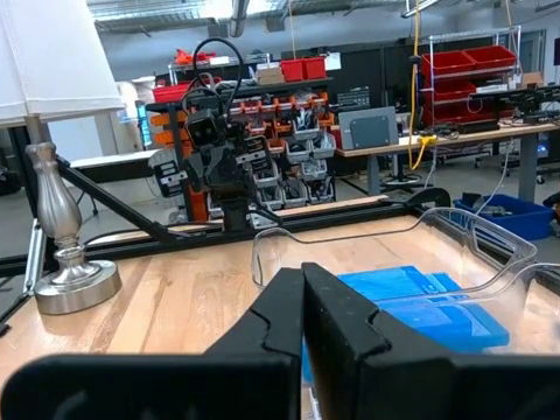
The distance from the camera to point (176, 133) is 260.4 cm.
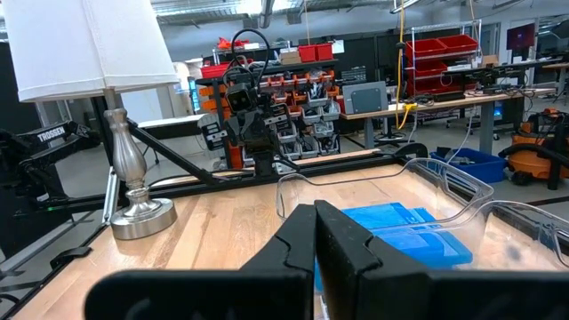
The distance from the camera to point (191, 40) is 497.0 cm.
